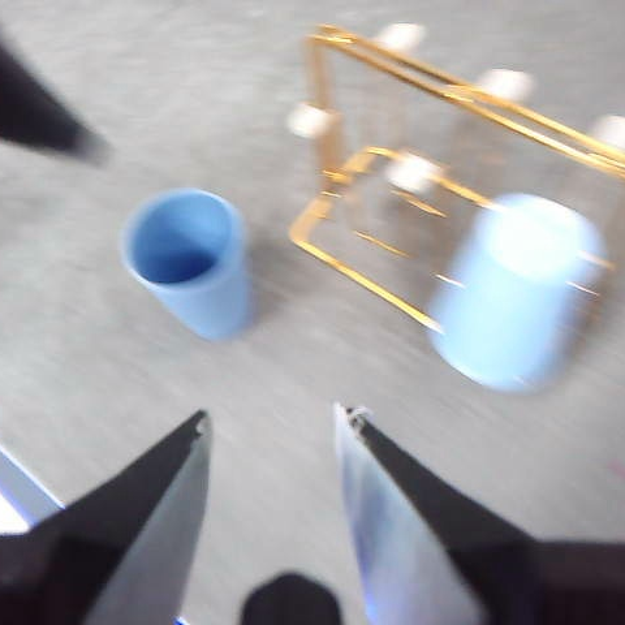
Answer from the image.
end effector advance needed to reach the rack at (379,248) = 0.37 m
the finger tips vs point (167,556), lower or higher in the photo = higher
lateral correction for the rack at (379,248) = right
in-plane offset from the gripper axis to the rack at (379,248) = 0.08 m right and 0.06 m down
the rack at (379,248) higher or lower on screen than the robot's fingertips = higher
